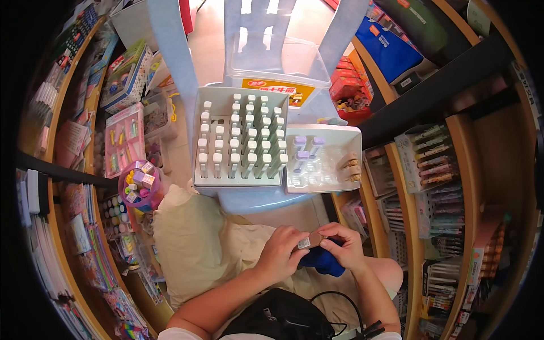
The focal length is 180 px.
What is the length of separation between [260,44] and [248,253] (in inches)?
21.63

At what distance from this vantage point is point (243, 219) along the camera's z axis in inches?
28.10

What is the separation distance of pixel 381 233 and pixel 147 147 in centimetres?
104.6

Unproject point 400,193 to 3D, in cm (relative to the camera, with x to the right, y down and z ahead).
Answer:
(31.7, 6.1, 39.0)

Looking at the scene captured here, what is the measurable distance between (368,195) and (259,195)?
0.41 meters

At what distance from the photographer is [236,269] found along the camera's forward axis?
340 millimetres

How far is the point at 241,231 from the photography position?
656 millimetres

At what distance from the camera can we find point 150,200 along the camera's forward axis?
436mm

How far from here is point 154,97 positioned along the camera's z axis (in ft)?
2.11

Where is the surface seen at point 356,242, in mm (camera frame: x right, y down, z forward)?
(140, 136, 290)

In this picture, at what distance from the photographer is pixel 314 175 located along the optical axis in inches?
14.64

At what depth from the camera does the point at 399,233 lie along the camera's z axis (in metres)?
0.53

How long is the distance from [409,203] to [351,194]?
1.146ft

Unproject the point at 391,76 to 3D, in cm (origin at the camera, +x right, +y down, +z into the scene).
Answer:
(27.2, -23.4, 32.7)

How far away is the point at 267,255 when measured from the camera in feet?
0.91

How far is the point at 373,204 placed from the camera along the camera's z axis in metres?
0.55
